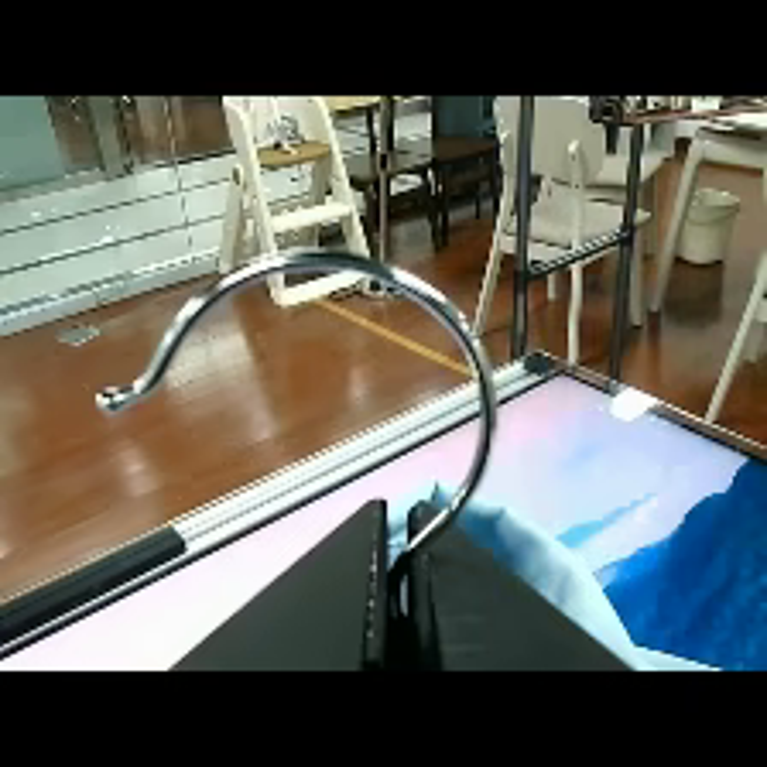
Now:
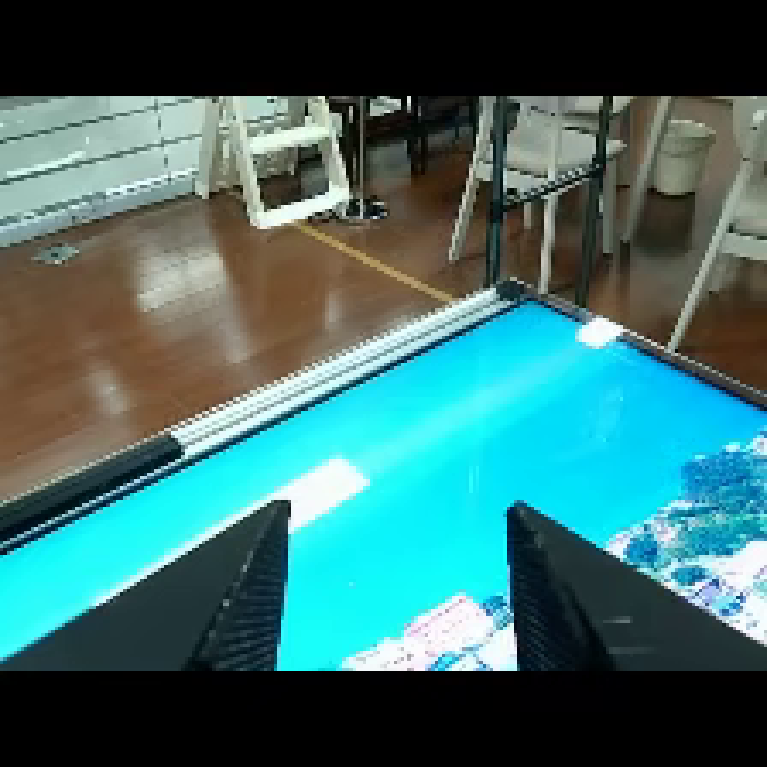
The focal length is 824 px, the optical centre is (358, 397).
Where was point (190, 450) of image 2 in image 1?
[193, 545]
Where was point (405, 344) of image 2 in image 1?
[429, 422]
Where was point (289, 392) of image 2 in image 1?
[303, 477]
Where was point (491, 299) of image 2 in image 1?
[518, 374]
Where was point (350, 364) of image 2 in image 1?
[370, 446]
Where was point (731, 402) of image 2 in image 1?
out of view
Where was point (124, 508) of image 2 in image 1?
[123, 610]
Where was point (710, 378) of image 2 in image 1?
[762, 456]
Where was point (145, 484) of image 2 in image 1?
[145, 583]
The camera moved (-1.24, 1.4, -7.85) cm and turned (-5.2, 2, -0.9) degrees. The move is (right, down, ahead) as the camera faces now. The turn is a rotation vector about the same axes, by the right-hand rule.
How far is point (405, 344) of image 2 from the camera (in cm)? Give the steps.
In image 1: (429, 422)
Lens distortion: small
With the camera's turn undone = (429, 422) rotated by (5.2, -2, 0.9) degrees = (400, 348)
Disparity in x = 400 - 405 = -5 px, too small to triangulate
Depth by eye ≈ 126.8 cm
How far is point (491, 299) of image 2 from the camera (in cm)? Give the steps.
In image 1: (518, 374)
Lens distortion: small
With the camera's turn undone = (518, 374) rotated by (5.2, -2, 0.9) degrees = (490, 301)
Disparity in y = 301 - 299 = 2 px, too small to triangulate
Depth by eye ≈ 138.4 cm
